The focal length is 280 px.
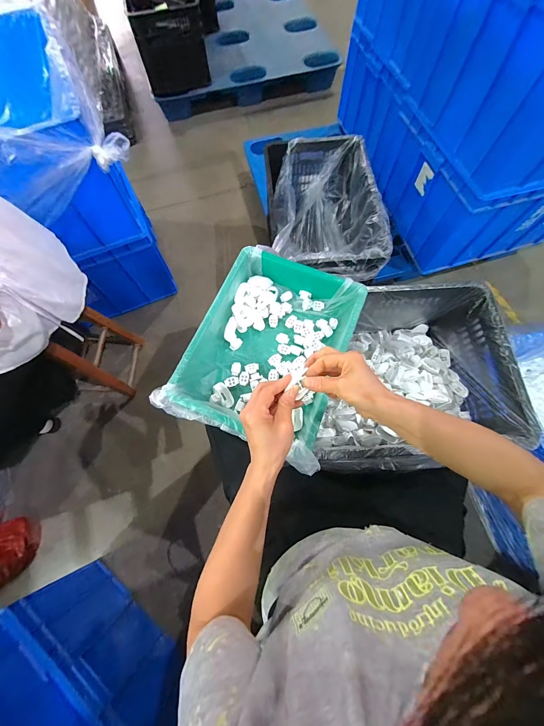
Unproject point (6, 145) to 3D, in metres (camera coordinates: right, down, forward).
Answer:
(-0.584, -0.477, 0.610)

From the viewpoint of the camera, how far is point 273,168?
3.359 ft

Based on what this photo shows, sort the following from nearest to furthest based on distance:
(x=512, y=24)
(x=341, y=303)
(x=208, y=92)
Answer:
(x=341, y=303)
(x=512, y=24)
(x=208, y=92)

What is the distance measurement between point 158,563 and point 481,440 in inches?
43.12

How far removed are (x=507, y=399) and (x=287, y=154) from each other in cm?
104.0

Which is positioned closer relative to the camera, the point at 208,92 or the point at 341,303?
the point at 341,303

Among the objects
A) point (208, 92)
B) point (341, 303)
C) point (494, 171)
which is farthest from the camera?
point (208, 92)

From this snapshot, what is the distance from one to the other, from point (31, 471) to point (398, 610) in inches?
52.68

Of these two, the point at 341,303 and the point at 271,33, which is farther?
the point at 271,33

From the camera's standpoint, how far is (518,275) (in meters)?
1.26

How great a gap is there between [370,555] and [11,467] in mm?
1295

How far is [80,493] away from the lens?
40.86 inches

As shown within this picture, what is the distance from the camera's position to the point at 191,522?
1015 mm

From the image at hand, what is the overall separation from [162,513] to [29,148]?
3.654 feet

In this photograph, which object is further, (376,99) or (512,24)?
(376,99)

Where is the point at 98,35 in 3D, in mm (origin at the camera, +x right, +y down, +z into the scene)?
(-1050, -1985, 1683)

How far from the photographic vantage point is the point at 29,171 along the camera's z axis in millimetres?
646

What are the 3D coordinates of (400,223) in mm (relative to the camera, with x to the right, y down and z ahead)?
(556, -604, 1199)

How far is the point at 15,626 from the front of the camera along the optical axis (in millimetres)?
619

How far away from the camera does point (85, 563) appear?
3.083ft

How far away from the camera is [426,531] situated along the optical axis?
1.780ft

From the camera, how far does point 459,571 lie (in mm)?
278

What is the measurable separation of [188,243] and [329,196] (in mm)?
691
